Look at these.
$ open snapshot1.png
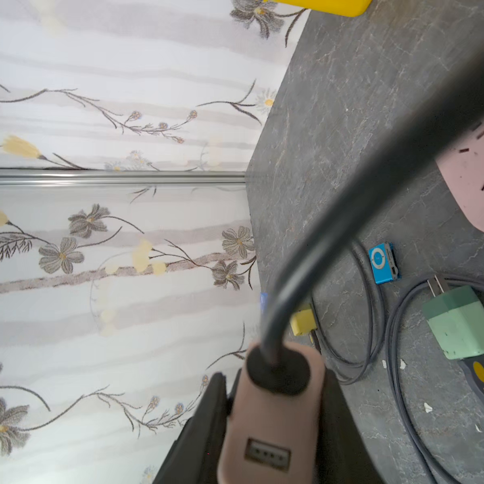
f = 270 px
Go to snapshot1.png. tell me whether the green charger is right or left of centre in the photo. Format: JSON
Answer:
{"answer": "right"}
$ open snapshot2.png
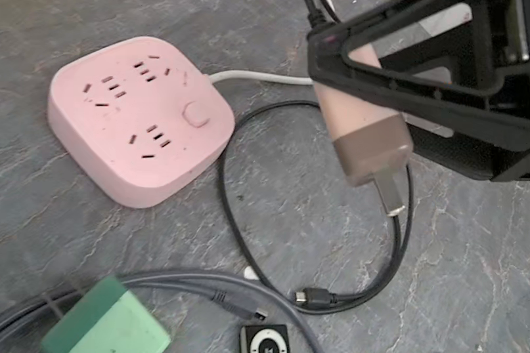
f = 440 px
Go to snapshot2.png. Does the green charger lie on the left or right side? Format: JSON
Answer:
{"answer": "left"}
